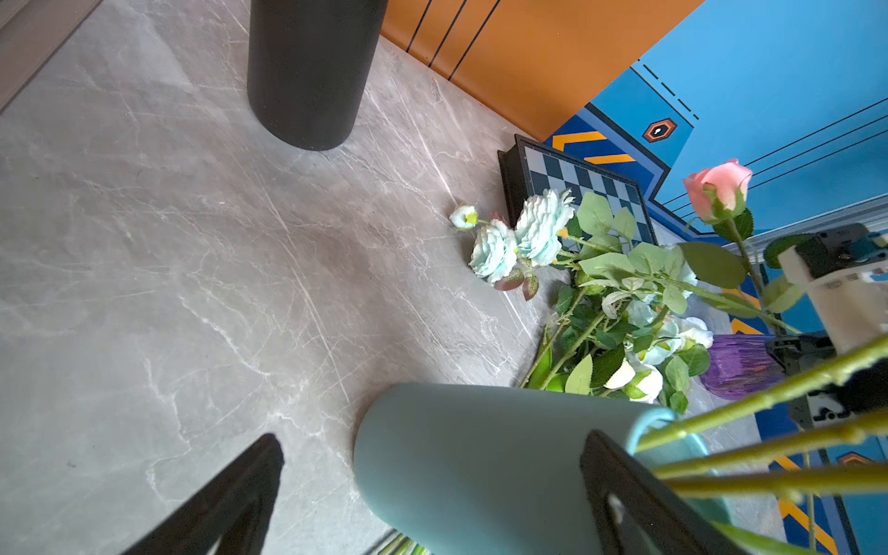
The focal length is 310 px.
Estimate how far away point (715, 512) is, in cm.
11.0
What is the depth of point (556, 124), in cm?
53.1
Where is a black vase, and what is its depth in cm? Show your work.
Pixel: (307, 71)
Edge pixels: (247, 70), (367, 76)
Size in the image = √((367 - 247)² + (76 - 70)²) = 120 px
Real size ≈ 10.0 cm
Distance = focal length · real size / size in the image = 310 · 10.0 / 120 = 25.8 cm
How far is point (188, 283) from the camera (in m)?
0.233
